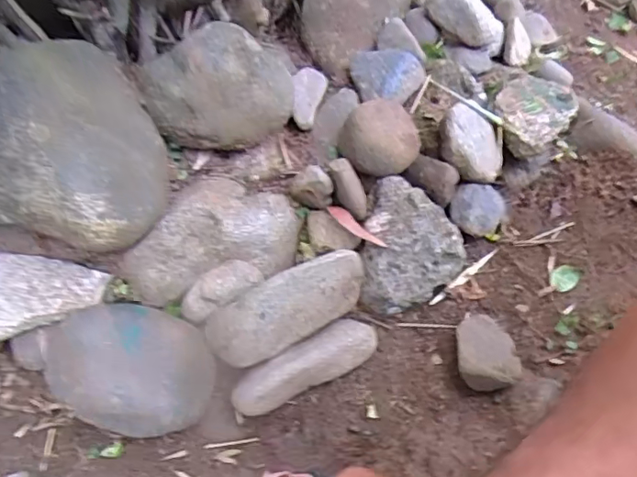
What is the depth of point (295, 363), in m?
0.527
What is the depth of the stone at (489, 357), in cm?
55.5
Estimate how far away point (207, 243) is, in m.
0.548
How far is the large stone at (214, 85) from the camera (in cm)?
59.2
